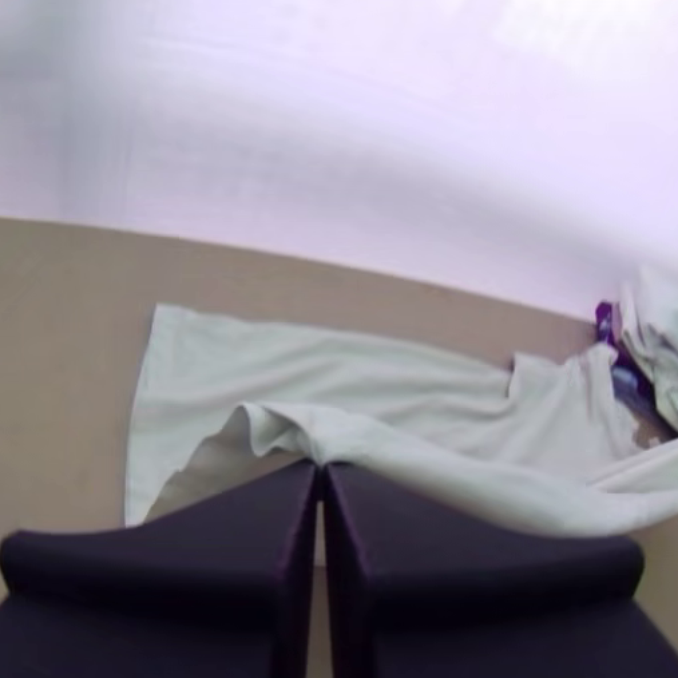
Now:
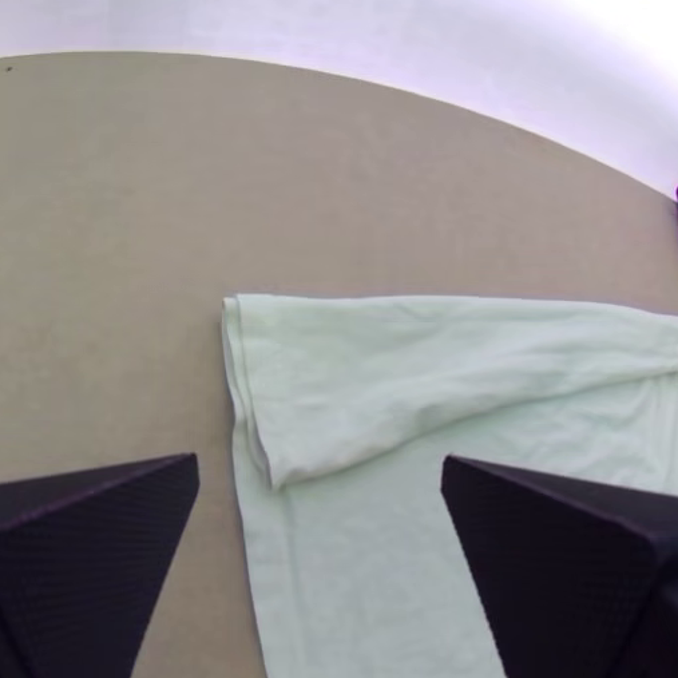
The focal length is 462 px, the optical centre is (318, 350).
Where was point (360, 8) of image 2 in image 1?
[275, 183]
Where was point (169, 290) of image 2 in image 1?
[95, 462]
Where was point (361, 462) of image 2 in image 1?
hidden
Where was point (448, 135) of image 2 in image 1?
[352, 303]
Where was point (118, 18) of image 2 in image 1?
[65, 190]
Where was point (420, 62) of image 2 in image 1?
[333, 228]
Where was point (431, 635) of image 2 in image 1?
out of view
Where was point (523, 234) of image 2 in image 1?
[418, 393]
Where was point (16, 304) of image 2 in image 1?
out of view
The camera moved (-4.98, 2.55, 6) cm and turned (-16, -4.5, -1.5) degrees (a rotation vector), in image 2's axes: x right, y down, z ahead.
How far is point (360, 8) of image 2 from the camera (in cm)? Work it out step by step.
Same point in image 1: (275, 183)
Lens distortion: too large to triangulate
Estimated depth ≈ 38.5 cm
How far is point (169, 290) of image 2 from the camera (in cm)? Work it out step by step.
Same point in image 1: (95, 462)
Lens distortion: too large to triangulate
Estimated depth ≈ 26.4 cm
